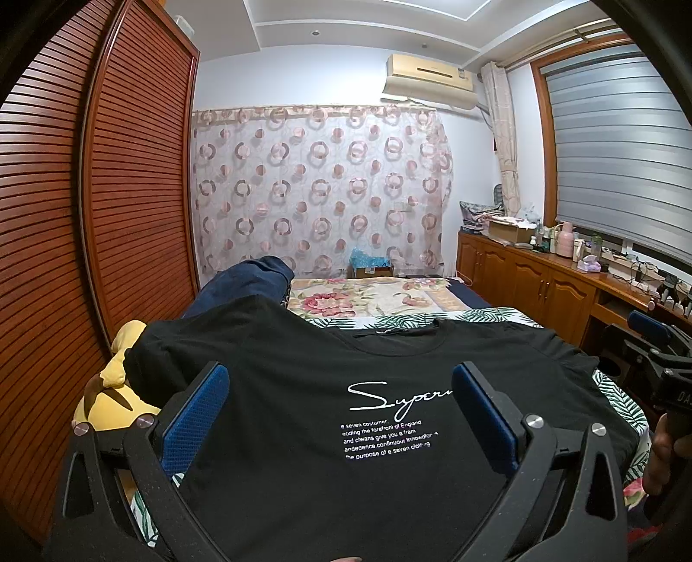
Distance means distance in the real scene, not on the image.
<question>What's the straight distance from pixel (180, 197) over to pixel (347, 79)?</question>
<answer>175.4 centimetres</answer>
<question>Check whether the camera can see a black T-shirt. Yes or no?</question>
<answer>yes</answer>
